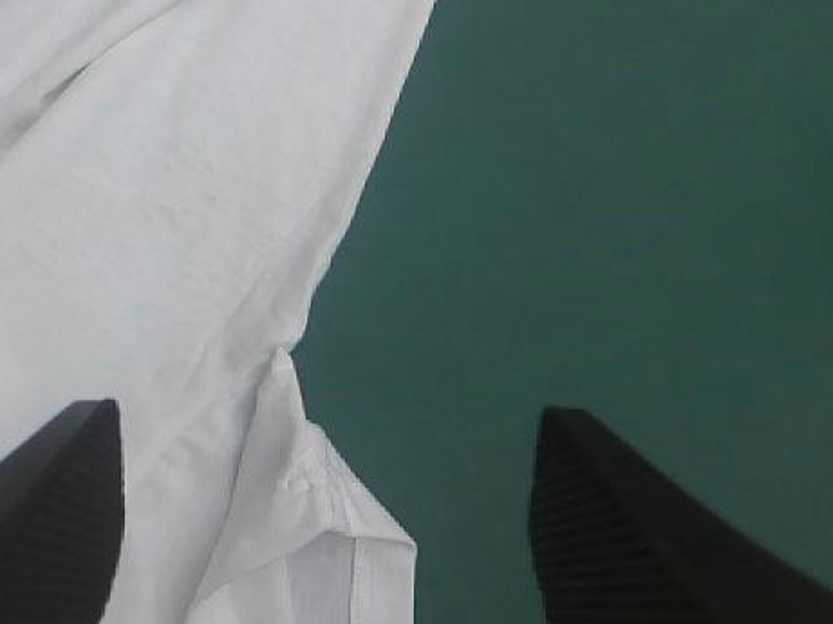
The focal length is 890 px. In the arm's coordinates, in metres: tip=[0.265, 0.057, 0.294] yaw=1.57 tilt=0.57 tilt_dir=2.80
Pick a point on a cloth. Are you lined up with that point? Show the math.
Cloth: pixel (71, 89)
Spot straight below the gripper: (198, 413)
Error right in the picture: about -0.052 m
Error up in the picture: about 0.116 m
Picture right, in the arm's axes = (cos(yaw), sin(yaw)) = (cos(1.57), sin(1.57)) = (0.001, 1.000)
Picture up, in the arm's axes = (-sin(yaw), cos(yaw)) = (-1.000, 0.001)
Move = error right * picture right + error up * picture up = -0.052 * (0.001, 1.000) + 0.116 * (-1.000, 0.001) = (-0.116, -0.052) m
New position = tip + move = (0.265, 0.057) + (-0.116, -0.052) = (0.149, 0.005) m
Length of the move = sqrt((-0.116)^2 + (-0.052)^2) = 0.127 m
Lined up (within 0.02 m)? 0.127 >= 0.02, so no
